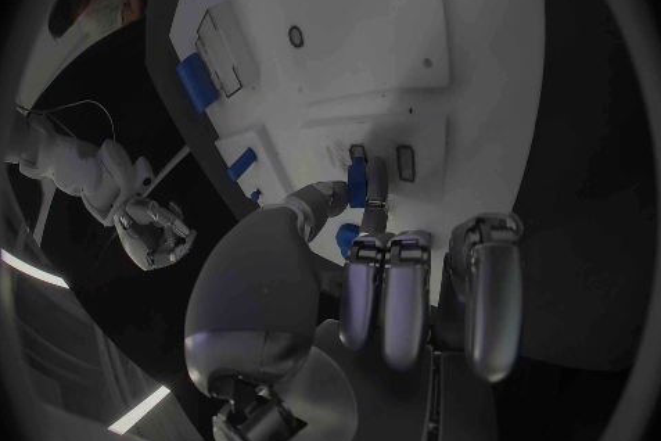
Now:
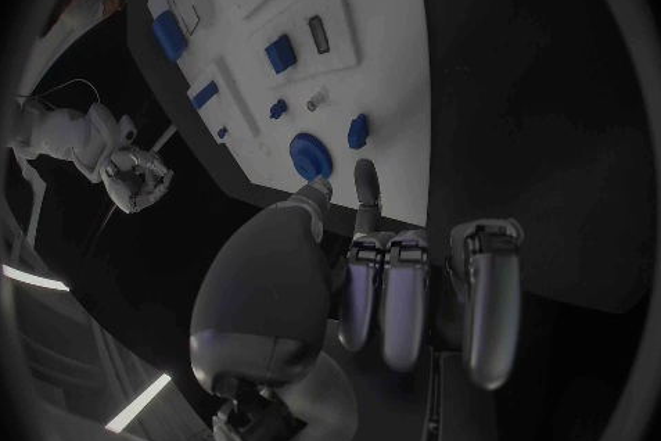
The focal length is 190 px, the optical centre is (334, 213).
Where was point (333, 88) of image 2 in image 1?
[402, 203]
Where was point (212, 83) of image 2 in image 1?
[250, 150]
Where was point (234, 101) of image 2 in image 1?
[277, 176]
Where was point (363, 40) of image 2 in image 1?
[450, 178]
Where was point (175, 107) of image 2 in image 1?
[197, 145]
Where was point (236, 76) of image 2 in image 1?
[280, 151]
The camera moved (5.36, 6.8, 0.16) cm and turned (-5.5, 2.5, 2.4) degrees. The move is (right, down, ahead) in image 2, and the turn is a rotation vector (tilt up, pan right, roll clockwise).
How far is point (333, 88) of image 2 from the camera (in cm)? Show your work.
Same point in image 1: (402, 203)
Lens distortion: too large to triangulate
Estimated depth: about 16.2 cm
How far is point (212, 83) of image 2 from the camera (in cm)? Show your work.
Same point in image 1: (250, 150)
Lens distortion: too large to triangulate
Estimated depth: about 21.1 cm
